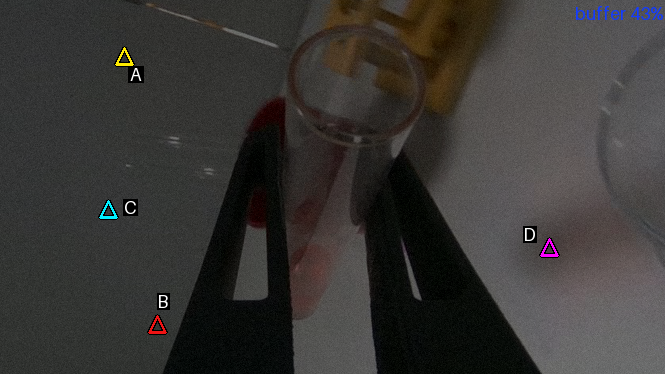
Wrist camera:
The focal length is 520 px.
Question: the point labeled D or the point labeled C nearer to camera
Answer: The point labeled D

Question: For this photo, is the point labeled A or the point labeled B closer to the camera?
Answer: The point labeled A

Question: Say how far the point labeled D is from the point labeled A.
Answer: 343 millimeters

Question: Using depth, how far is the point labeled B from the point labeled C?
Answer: 155 millimeters

